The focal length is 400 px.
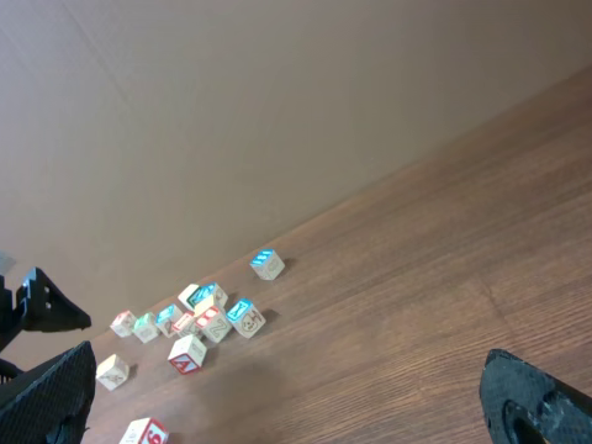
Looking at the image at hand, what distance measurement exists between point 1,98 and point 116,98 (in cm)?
16.7

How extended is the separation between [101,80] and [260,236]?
0.328 m

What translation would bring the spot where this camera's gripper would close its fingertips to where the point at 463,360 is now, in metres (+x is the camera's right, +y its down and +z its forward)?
(0.123, 0.066, 0.196)

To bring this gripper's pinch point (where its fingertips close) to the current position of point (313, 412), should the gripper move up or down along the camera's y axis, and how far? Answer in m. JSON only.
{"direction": "down", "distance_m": 0.121}

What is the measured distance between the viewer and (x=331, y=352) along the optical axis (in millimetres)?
372

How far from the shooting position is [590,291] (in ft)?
0.915

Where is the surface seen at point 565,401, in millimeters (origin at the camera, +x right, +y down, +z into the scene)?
(46, 31, 69)

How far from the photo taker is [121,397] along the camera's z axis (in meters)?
0.514

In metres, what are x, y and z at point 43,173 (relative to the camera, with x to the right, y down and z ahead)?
(-0.394, -0.076, 0.613)

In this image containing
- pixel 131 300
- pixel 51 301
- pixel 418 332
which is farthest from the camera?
pixel 131 300

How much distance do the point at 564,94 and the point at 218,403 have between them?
0.562 meters

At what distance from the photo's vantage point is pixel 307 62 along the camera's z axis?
0.544 metres

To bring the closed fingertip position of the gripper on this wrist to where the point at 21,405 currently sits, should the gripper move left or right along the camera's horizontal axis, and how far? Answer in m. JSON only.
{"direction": "left", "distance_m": 0.046}

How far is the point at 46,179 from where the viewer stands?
61.7 centimetres

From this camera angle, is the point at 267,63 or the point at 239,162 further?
the point at 239,162

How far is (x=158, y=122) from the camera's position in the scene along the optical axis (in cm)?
57.9

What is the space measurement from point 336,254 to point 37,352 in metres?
0.667

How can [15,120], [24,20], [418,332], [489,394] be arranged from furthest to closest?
[15,120], [24,20], [418,332], [489,394]

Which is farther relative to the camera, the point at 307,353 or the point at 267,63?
the point at 267,63

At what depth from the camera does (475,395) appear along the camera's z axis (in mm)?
264

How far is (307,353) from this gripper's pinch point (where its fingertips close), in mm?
308

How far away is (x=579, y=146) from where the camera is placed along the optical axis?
0.417 metres

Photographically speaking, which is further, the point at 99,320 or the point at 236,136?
the point at 99,320

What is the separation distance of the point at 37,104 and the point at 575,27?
745 millimetres

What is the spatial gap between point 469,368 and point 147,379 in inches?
16.02

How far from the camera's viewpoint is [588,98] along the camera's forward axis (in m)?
0.481

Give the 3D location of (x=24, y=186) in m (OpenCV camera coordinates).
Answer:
(-0.432, -0.056, 0.622)
